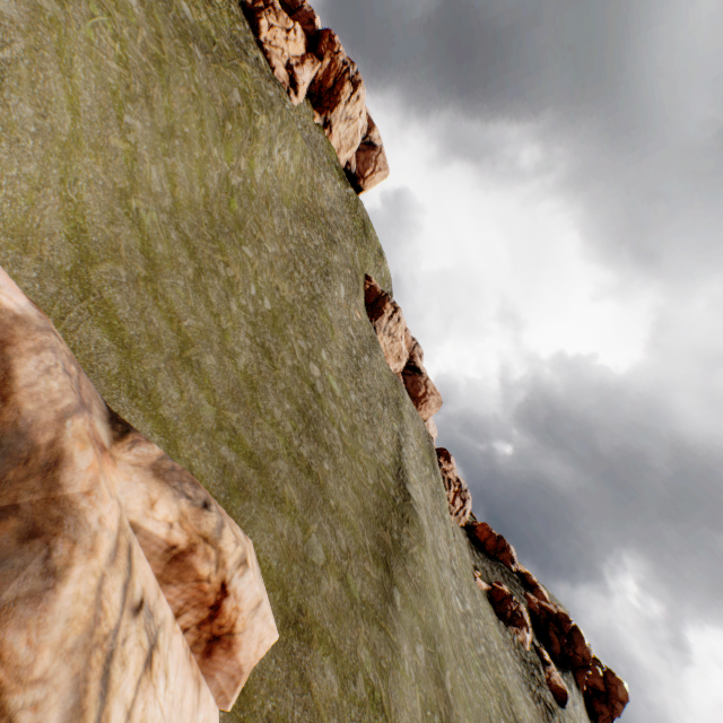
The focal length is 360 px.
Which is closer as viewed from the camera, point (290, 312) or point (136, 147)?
point (136, 147)

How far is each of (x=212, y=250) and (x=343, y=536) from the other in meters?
16.0

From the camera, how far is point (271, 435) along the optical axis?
55.5 feet

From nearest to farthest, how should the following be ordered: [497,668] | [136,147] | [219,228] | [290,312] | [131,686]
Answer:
[131,686], [136,147], [219,228], [290,312], [497,668]

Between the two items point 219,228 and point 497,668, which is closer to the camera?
point 219,228

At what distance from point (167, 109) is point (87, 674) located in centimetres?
2032

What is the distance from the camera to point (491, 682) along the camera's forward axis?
28.6 m

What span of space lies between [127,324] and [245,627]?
9.21 meters

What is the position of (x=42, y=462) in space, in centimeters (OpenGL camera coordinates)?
(-437, -138, -495)

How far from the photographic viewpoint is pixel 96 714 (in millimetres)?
4141

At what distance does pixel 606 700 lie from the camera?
167ft

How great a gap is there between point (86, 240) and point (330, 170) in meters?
56.3

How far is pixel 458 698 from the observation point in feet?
63.9

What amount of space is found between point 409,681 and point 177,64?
30.7m

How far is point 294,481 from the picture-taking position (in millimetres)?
16391

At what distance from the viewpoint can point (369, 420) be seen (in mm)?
31734

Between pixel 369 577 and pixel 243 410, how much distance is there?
10029 millimetres

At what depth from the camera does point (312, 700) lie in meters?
10.4

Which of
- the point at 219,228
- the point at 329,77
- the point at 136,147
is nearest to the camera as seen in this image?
the point at 136,147

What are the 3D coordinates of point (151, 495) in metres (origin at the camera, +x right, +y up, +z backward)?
(-4.05, -2.59, -6.98)

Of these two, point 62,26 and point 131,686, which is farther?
point 62,26

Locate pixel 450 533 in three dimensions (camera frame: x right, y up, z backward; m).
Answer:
(10.14, -19.70, -41.34)

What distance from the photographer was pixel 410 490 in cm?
2962
